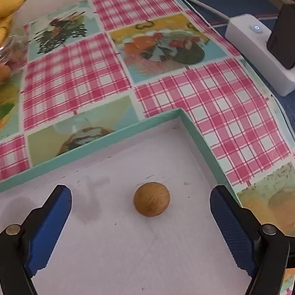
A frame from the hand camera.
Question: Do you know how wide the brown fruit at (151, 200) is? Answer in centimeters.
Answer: 2.7cm wide.

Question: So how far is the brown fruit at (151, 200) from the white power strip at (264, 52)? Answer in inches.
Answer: That's roughly 7.5in.

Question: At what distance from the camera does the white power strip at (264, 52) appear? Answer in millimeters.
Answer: I'd say 184mm.

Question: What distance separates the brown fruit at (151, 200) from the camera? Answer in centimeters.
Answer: It's about 13.6cm away.

